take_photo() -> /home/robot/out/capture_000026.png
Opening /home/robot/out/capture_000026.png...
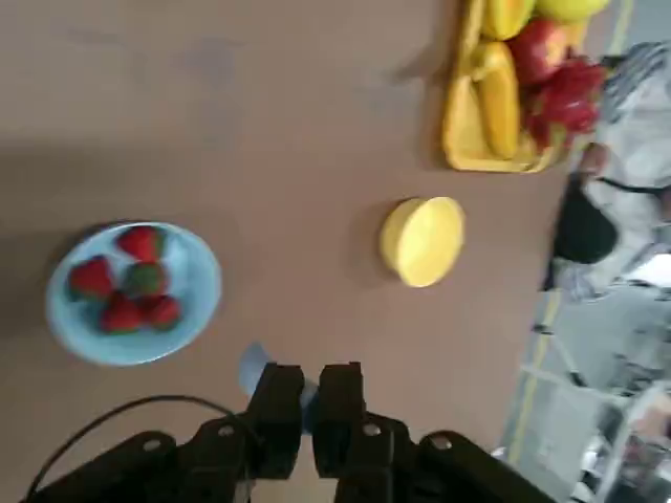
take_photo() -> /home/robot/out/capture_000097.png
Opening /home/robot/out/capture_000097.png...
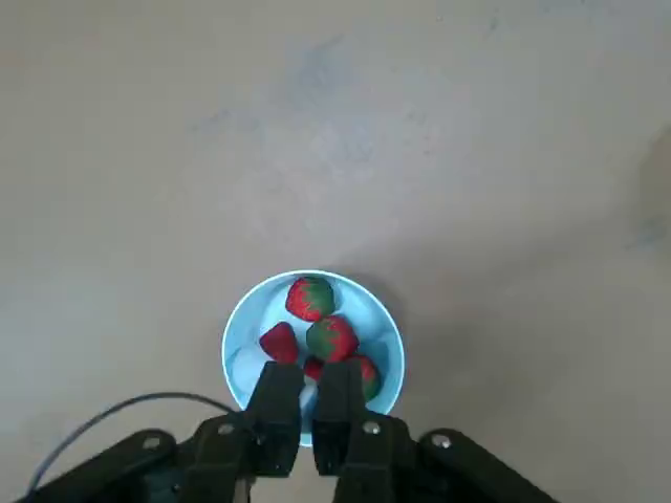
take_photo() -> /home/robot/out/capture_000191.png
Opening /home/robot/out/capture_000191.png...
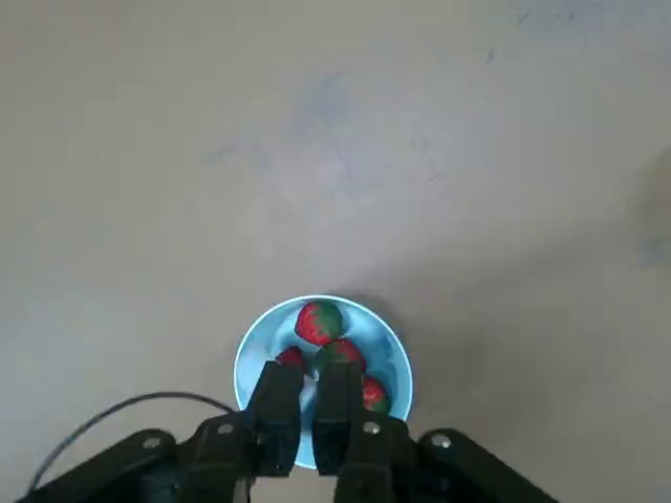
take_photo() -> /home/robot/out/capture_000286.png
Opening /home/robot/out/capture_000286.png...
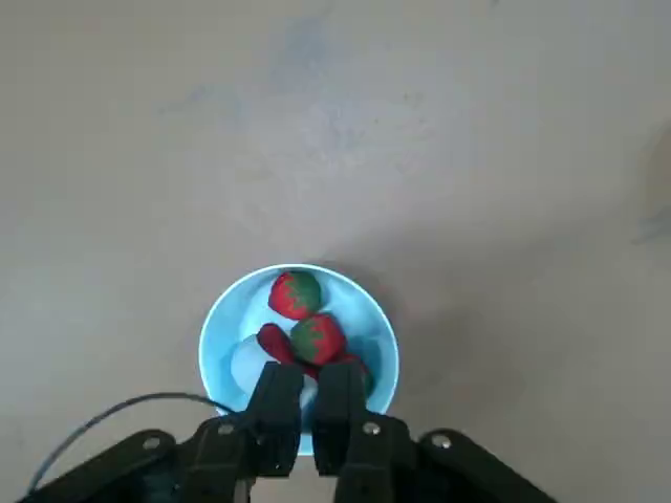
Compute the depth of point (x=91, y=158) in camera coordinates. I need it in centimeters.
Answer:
The depth is 28.3 centimeters.
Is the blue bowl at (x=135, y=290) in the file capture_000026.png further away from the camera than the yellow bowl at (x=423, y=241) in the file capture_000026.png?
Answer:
no
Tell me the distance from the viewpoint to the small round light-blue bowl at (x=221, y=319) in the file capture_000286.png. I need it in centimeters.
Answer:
About 25.2 centimeters from the camera.
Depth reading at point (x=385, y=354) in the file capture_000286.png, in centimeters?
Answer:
Approximately 24.8 centimeters.
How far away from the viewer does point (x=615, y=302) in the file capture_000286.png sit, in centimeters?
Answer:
Estimated at 27.0 centimeters.
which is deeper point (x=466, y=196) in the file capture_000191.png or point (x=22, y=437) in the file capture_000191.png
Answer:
Point (x=22, y=437) in the file capture_000191.png lies farther out.
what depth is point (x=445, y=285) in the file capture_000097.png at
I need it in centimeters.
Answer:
29.7 centimeters.
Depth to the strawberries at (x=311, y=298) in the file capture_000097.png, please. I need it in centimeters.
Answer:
It's roughly 26.8 centimeters from the lens.
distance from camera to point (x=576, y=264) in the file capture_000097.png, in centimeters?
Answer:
28.7 centimeters or so.
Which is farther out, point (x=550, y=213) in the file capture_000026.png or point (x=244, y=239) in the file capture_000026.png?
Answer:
Point (x=550, y=213) in the file capture_000026.png, by depth.
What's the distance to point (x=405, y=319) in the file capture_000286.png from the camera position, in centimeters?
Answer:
28.1 centimeters from the camera.
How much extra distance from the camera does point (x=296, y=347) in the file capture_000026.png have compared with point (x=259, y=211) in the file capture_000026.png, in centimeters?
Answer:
Point (x=296, y=347) in the file capture_000026.png is farther by 8.6 centimeters.
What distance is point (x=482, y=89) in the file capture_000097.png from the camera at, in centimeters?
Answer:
The camera is 28.3 centimeters from point (x=482, y=89) in the file capture_000097.png.
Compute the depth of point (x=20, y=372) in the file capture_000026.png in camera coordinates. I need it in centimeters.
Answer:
That's 32.1 centimeters.
